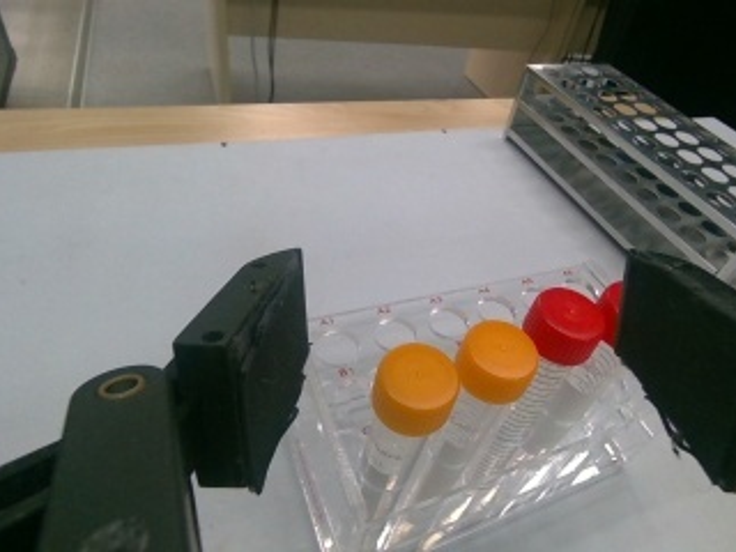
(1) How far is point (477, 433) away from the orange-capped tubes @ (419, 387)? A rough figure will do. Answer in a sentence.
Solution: That's roughly 4 cm.
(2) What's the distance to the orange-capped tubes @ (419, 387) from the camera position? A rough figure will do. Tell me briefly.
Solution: 12 cm.
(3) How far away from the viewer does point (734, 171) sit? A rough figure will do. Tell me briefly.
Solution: Approximately 33 cm.
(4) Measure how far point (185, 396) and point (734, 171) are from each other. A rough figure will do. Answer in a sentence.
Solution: The distance is about 40 cm.
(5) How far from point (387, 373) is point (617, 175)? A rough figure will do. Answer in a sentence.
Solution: My estimate is 32 cm.
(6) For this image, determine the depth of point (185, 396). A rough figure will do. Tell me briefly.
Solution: Somewhere near 7 cm.
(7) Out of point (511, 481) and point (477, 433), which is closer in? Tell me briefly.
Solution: Going with point (477, 433).
